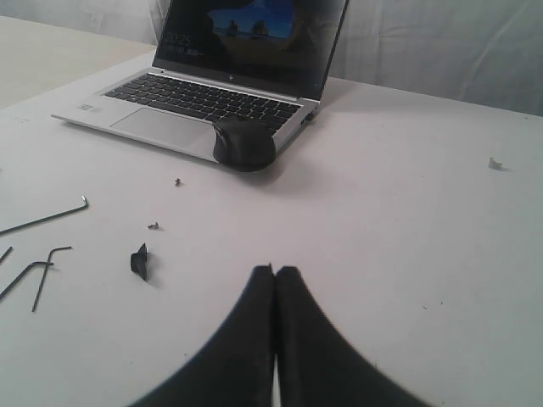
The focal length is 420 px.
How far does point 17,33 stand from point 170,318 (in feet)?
2.792

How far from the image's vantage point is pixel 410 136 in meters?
0.561

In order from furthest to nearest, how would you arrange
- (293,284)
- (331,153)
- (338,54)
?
(338,54) > (331,153) > (293,284)

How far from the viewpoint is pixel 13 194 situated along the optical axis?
0.421 meters

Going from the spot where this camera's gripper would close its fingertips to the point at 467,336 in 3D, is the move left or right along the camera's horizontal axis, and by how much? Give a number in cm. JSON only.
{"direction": "right", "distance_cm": 13.9}

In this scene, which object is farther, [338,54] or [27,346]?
[338,54]

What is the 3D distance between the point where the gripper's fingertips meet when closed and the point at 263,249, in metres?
0.248

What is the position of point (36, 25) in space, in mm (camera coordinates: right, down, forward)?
(-523, -355, 943)

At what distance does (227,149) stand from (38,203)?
19.2cm

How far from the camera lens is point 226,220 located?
15.66 inches

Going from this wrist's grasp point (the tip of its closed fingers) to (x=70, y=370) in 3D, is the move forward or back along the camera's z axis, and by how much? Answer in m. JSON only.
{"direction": "forward", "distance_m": 0.149}

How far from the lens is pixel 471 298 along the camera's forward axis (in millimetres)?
332

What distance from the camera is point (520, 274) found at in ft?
1.168

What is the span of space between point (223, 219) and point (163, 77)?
1.159 feet

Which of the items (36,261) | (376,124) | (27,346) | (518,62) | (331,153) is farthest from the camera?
(518,62)

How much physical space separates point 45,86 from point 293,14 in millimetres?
399

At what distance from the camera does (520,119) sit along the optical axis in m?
0.622

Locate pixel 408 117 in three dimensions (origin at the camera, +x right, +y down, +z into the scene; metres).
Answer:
(0.202, -0.098, 0.613)

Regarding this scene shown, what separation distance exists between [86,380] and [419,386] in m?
0.209

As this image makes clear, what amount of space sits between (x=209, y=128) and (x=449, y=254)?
12.49 inches

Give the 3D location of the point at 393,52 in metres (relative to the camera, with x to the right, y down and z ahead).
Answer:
(0.226, -0.241, 0.771)

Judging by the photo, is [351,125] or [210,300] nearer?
[210,300]

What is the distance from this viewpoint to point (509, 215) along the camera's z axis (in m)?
0.424

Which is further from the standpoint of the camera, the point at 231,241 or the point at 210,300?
the point at 231,241

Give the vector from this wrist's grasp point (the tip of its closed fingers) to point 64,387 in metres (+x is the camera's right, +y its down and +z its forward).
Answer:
(-0.127, 0.093, 0.139)

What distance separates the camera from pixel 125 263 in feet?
1.139

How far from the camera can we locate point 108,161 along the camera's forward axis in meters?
0.478
